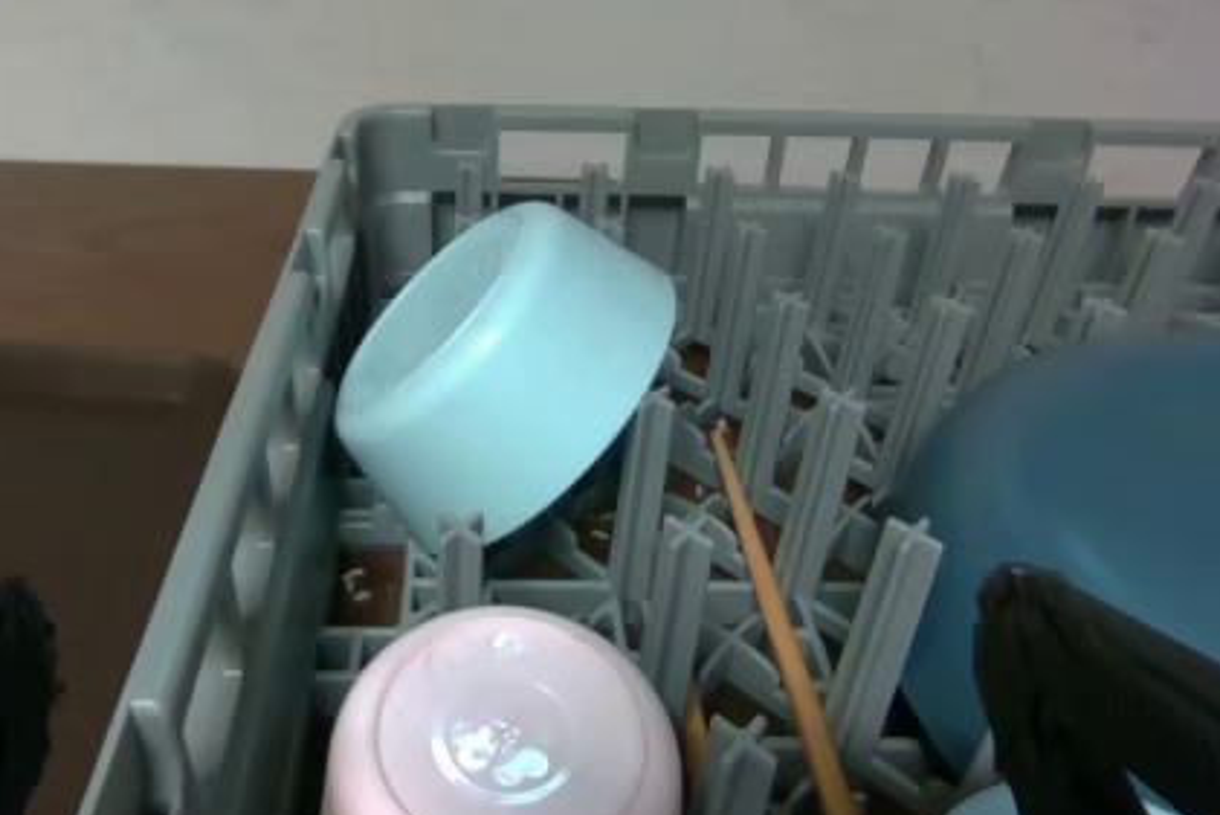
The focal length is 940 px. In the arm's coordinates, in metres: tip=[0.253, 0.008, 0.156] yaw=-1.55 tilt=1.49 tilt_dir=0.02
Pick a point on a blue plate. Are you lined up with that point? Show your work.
Blue plate: at (1192, 471)
Going straight down, the gripper lands: below the image
Gap right in the image ~ 0.169 m
Gap up in the image ~ 0.113 m
Image right, in the arm's axes = (cos(yaw), sin(yaw)) = (cos(-1.55), sin(-1.55)) = (0.021, -1.000)
Image up, in the arm's axes = (-sin(yaw), cos(yaw)) = (1.000, 0.021)
Move = gap right * image right + gap up * image up = 0.169 * (0.021, -1.000) + 0.113 * (1.000, 0.021) = (0.117, -0.167) m
Goal = tip + move = (0.253, 0.008) + (0.117, -0.167) = (0.370, -0.159) m
Distance to move = sqrt(0.117**2 + (-0.167)**2) = 0.204 m
Lined up (within 0.02 m)? 0.204 >= 0.02, so no
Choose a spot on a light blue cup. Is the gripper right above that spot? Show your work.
Light blue cup: at (511, 349)
Going straight down, the gripper lands: below the image
Gap right in the image ~ 0.004 m
Gap up in the image ~ 0.147 m
Image right, in the arm's axes = (cos(yaw), sin(yaw)) = (cos(-1.55), sin(-1.55)) = (0.021, -1.000)
Image up, in the arm's axes = (-sin(yaw), cos(yaw)) = (1.000, 0.021)
Move = gap right * image right + gap up * image up = 0.004 * (0.021, -1.000) + 0.147 * (1.000, 0.021) = (0.147, -0.001) m
Goal = tip + move = (0.253, 0.008) + (0.147, -0.001) = (0.400, 0.007) m
Distance to move = sqrt(0.147**2 + (-0.001)**2) = 0.147 m
Lined up (within 0.02 m)? 0.147 >= 0.02, so no
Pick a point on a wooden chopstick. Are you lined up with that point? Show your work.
Wooden chopstick: at (812, 729)
Going straight down, the gripper lands: below the image
Gap right in the image ~ 0.085 m
Gap up in the image ~ 0.096 m
Image right, in the arm's axes = (cos(yaw), sin(yaw)) = (cos(-1.55), sin(-1.55)) = (0.021, -1.000)
Image up, in the arm's axes = (-sin(yaw), cos(yaw)) = (1.000, 0.021)
Move = gap right * image right + gap up * image up = 0.085 * (0.021, -1.000) + 0.096 * (1.000, 0.021) = (0.098, -0.083) m
Goal = tip + move = (0.253, 0.008) + (0.098, -0.083) = (0.351, -0.075) m
Distance to move = sqrt(0.098**2 + (-0.083)**2) = 0.128 m
Lined up (within 0.02 m)? 0.128 >= 0.02, so no
